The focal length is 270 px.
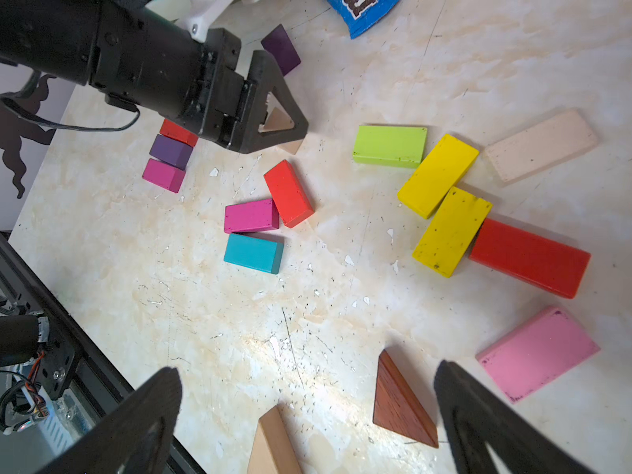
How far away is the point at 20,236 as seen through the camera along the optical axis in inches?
18.85

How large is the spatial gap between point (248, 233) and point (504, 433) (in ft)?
0.857

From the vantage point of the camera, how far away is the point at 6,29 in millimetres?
120

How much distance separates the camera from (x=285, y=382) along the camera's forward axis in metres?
0.250

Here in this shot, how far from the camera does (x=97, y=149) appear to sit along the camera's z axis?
1.415 feet

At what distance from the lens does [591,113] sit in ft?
0.656

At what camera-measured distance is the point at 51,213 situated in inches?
17.76

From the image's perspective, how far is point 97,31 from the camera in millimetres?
139

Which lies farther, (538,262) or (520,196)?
(520,196)

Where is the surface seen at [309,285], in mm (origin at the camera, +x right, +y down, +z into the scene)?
(-7, 43, 257)

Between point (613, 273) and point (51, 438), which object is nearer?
point (613, 273)

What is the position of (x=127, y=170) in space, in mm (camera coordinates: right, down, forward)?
(-287, -95, 391)

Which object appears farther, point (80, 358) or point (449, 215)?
point (80, 358)

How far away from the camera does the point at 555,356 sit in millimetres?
174

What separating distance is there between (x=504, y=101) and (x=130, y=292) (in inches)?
17.86

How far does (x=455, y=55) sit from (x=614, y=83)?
0.368ft

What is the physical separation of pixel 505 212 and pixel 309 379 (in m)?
0.207
